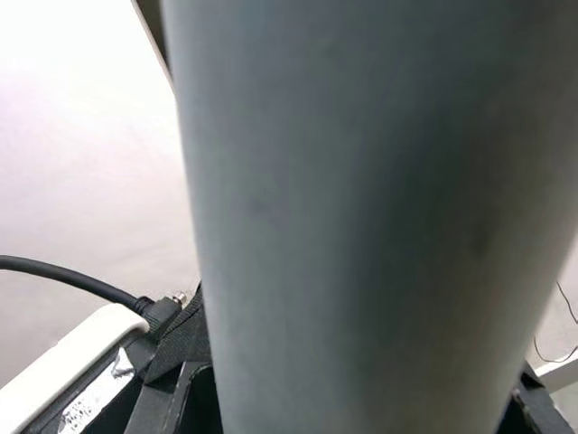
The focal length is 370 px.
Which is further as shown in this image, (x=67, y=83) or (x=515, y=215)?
(x=67, y=83)

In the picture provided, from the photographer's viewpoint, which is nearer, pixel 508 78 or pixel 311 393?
pixel 508 78

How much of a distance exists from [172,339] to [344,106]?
0.210 feet

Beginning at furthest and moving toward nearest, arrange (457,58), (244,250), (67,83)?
(67,83) > (244,250) > (457,58)

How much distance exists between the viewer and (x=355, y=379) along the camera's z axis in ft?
0.24

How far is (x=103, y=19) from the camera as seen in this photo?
0.66 metres

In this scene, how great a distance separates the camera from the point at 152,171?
27.94 inches

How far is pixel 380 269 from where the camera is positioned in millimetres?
67

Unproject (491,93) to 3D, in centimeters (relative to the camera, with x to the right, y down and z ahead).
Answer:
(2.6, -1.6, 4.8)

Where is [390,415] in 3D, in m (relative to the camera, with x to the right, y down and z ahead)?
(0.017, 0.035, 0.064)

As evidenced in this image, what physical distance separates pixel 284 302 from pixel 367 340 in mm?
17

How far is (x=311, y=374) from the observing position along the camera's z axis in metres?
0.07

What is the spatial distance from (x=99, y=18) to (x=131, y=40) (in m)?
0.06

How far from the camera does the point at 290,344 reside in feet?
0.24

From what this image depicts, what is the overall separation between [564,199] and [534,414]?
4.2 centimetres

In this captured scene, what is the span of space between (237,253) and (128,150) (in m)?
0.71

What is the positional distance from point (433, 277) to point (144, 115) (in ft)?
2.38

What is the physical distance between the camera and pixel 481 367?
2.51 inches

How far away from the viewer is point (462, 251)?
63 millimetres

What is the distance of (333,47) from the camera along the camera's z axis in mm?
49

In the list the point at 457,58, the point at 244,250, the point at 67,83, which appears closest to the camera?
the point at 457,58

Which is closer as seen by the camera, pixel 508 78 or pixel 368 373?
pixel 508 78

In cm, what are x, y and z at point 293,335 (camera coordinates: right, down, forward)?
(0.1, 2.4, 7.2)
